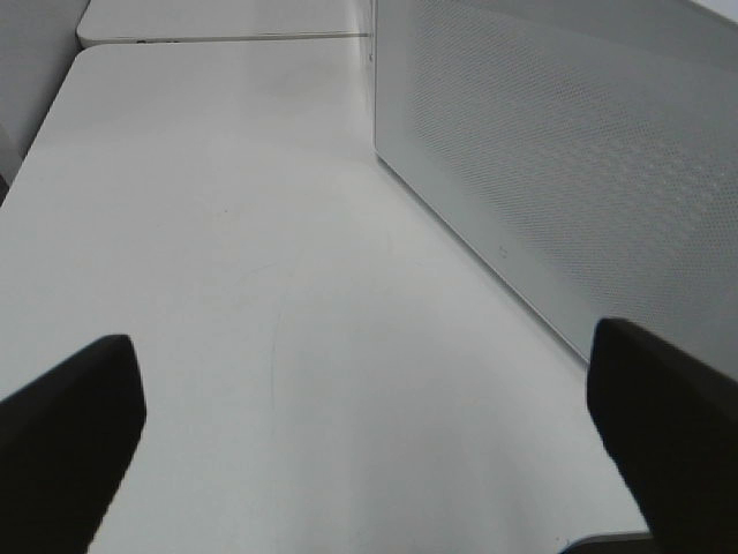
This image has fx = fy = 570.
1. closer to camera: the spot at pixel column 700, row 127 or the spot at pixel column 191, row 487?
spot at pixel column 700, row 127
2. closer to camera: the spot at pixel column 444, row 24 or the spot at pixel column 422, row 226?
spot at pixel column 444, row 24
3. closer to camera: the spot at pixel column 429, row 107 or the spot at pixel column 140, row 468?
spot at pixel column 140, row 468
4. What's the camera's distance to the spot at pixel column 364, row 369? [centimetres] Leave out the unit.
40.3
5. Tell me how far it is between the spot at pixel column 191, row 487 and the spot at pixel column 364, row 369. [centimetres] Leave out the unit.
13.2
